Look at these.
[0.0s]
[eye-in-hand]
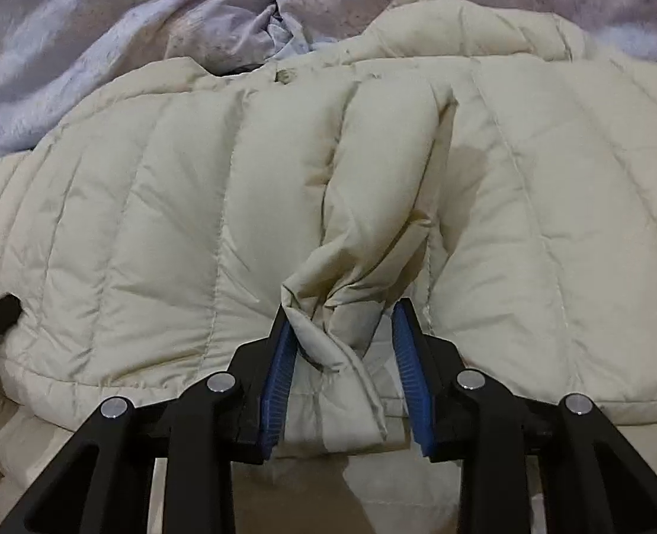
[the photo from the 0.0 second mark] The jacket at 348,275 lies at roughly 102 mm from the camera.
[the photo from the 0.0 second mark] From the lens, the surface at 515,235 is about 114 mm away.
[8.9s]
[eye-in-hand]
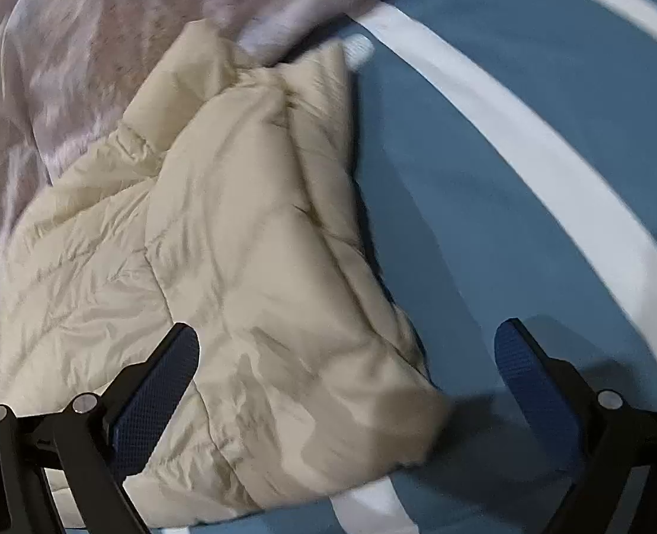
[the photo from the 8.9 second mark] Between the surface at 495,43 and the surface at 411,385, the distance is 178 mm.
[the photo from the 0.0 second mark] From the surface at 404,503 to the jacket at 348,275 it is 66 mm.
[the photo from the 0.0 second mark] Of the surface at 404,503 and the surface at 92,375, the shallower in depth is the surface at 404,503.
